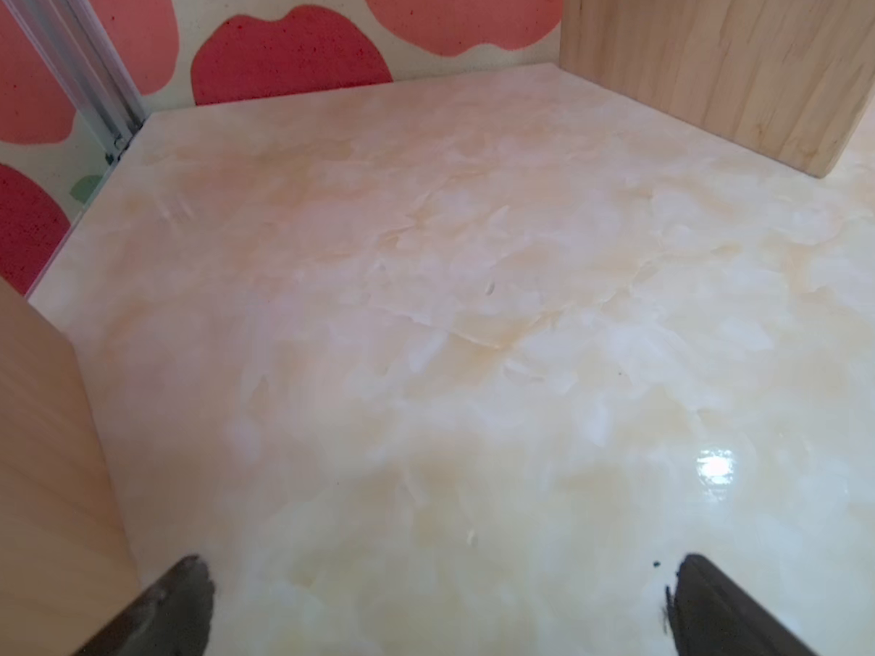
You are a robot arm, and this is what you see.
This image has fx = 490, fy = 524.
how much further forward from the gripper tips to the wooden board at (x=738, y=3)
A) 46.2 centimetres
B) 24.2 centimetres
B) 24.2 centimetres
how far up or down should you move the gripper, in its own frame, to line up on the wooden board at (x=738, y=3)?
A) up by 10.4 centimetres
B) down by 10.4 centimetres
A) up by 10.4 centimetres
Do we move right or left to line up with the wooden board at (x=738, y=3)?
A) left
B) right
B) right
